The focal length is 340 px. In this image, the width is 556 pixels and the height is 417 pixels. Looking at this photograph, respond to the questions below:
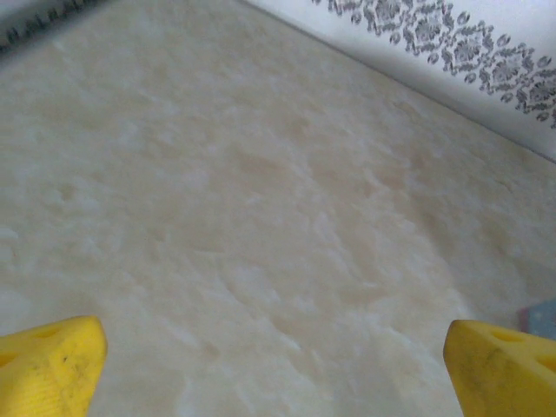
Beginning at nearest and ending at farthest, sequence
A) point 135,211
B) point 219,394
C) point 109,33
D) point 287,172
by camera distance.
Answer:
point 219,394 < point 135,211 < point 287,172 < point 109,33

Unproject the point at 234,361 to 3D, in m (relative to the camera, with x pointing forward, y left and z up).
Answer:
(0.212, 0.023, -0.094)

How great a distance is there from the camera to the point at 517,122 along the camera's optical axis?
0.493 metres

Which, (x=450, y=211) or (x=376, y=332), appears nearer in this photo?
(x=376, y=332)

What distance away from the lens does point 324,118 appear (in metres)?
0.381

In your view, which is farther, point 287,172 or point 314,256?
point 287,172

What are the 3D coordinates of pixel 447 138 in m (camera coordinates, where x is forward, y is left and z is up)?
(0.443, -0.229, 0.095)

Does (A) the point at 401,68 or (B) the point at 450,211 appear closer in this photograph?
(B) the point at 450,211

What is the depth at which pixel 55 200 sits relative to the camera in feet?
0.760

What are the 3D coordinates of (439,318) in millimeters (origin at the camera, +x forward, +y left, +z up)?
(280, -138, -88)

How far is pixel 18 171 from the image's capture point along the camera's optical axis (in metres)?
0.235

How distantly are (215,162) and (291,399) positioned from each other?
0.623ft

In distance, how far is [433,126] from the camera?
44.8cm

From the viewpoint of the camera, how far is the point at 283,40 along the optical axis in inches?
17.59

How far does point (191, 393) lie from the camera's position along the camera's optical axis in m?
0.195

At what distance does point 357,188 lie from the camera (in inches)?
13.18

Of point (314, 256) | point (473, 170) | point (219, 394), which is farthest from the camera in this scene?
point (473, 170)

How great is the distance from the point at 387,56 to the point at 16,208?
1.547ft

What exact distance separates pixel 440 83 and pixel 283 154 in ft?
1.003

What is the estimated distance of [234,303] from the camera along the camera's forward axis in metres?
0.232

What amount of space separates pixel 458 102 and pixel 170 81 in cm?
40.7

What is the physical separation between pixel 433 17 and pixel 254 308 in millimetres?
429

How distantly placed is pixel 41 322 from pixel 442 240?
0.332m
